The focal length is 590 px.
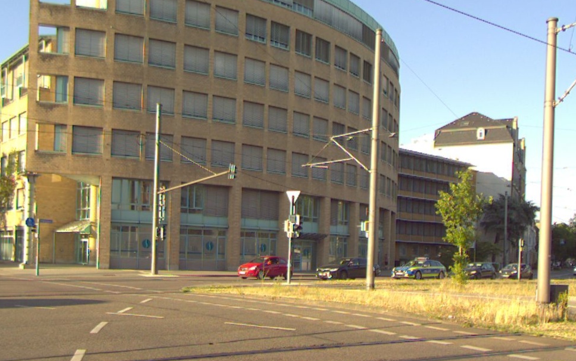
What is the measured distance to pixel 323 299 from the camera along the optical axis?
647 inches

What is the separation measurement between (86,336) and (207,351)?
1975 mm

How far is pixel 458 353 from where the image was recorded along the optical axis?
901 centimetres

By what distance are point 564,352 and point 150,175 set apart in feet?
130

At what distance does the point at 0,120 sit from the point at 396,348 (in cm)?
6008

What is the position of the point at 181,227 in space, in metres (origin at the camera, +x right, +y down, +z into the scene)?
(-8.77, 3.64, 47.42)

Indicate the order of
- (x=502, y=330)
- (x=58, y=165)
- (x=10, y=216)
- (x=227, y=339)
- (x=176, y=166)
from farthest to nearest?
1. (x=10, y=216)
2. (x=176, y=166)
3. (x=58, y=165)
4. (x=502, y=330)
5. (x=227, y=339)

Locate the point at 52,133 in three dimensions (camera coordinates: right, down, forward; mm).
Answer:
(-17653, -3422, 42838)

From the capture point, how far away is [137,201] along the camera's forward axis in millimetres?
46484

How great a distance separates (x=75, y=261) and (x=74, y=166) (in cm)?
790

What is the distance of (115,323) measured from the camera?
10.1m

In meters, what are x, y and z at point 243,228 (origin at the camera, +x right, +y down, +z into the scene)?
(-4.19, 4.21, 53.92)

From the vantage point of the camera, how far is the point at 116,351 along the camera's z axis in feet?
25.4

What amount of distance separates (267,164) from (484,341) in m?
42.0

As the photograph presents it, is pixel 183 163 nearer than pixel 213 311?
No

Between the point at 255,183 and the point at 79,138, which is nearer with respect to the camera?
the point at 79,138

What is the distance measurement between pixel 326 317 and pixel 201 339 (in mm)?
3992

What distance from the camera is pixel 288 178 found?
5311 cm

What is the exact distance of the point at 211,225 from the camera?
51.7 m

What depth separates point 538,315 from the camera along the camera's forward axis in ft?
47.6

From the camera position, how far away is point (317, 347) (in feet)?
28.8

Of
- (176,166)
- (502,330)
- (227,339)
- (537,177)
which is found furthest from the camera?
(176,166)

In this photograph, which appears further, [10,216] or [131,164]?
[10,216]
